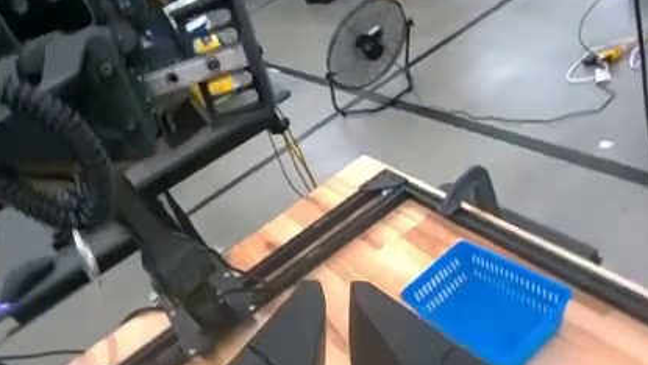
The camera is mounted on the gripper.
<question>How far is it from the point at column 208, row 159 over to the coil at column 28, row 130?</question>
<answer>86.0cm.</answer>
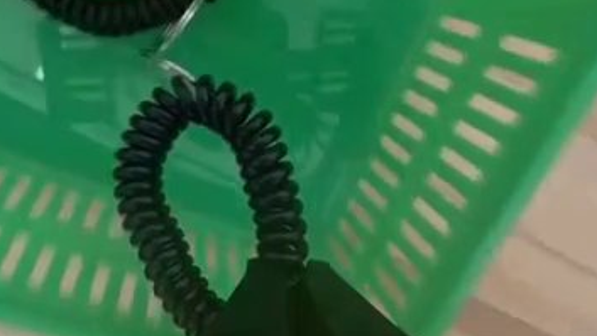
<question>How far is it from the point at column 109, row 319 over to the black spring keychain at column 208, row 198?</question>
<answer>5.6cm.</answer>
